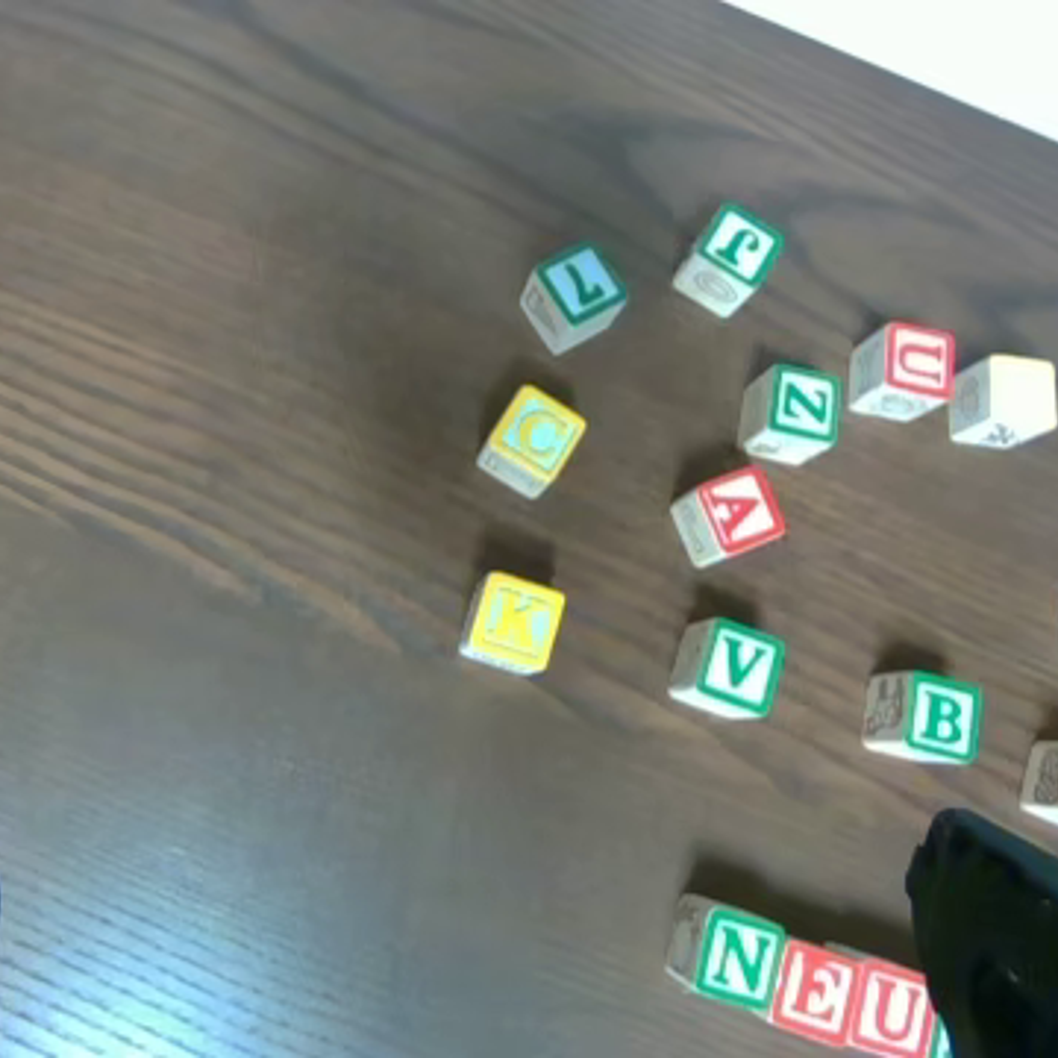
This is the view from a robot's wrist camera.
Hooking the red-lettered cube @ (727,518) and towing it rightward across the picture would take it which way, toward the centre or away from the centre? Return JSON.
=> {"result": "away from the centre"}
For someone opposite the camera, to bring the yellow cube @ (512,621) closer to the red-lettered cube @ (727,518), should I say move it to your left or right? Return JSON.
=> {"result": "left"}
